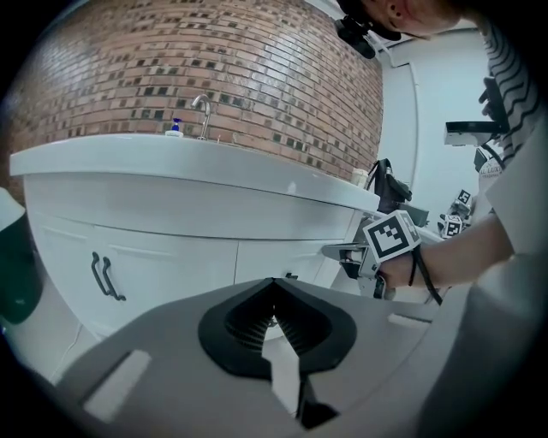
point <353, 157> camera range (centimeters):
86.2
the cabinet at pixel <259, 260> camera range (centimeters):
25.6
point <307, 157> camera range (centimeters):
72.4
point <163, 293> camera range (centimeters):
20.1
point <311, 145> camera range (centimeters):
70.3
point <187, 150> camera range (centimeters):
12.1
